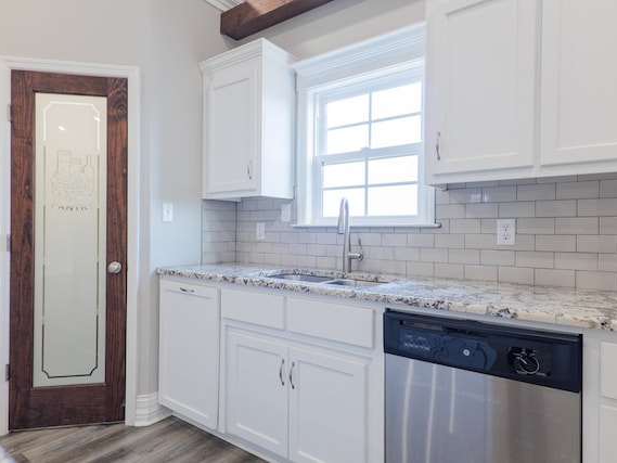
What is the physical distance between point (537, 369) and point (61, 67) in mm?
2837

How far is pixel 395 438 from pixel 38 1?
9.83ft

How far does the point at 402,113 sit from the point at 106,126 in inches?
70.8

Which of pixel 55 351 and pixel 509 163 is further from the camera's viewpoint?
pixel 55 351

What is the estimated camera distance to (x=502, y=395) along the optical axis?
51.6 inches

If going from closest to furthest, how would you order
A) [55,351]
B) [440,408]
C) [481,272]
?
[440,408] → [481,272] → [55,351]

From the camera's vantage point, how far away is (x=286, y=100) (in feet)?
8.72

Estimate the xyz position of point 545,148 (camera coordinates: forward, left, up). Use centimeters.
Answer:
(158, -94, 33)

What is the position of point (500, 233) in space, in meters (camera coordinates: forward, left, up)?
(1.96, -0.94, -0.01)

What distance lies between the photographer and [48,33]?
2.39 m

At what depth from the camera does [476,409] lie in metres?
1.36

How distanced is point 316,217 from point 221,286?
0.86 metres

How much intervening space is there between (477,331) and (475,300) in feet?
0.39

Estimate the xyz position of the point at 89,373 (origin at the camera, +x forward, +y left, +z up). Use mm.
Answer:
(2470, 1341, -870)

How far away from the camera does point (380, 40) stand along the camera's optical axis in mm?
2258

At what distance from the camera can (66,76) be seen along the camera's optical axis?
241 centimetres

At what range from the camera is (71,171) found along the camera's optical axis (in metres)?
2.44

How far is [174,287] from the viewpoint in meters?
2.45

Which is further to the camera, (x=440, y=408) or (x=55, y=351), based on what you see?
(x=55, y=351)

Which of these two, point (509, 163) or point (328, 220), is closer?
point (509, 163)

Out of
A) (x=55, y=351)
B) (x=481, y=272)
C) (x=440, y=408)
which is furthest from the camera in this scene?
(x=55, y=351)

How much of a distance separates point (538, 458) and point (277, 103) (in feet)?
7.30

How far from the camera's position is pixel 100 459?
6.83 ft
